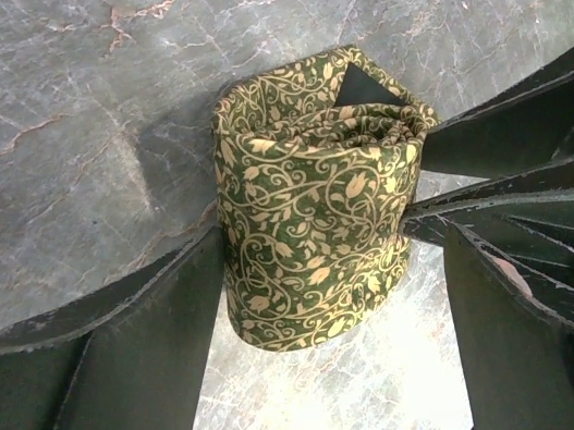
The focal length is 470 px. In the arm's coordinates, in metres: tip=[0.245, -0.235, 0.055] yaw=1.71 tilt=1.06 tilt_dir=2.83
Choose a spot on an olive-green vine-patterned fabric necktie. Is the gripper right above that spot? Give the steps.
Olive-green vine-patterned fabric necktie: pixel (316, 158)
Spot straight below the gripper: (332, 235)
Gap right in the picture ≈ -0.015 m
Gap up in the picture ≈ 0.023 m
Picture right, in the arm's axes = (cos(yaw), sin(yaw)) = (cos(1.71), sin(1.71)) = (-0.139, 0.990)
Picture up, in the arm's axes = (-sin(yaw), cos(yaw)) = (-0.990, -0.139)
Move = gap right × picture right + gap up × picture up = -0.015 × (-0.139, 0.990) + 0.023 × (-0.990, -0.139) = (-0.021, -0.018) m
New position = tip + move = (0.245, -0.235) + (-0.021, -0.018) = (0.224, -0.253) m
Length of the move = √((-0.021)² + (-0.018)²) = 0.028 m
Lined up (within 0.02 m)? 0.028 ≥ 0.02, so no
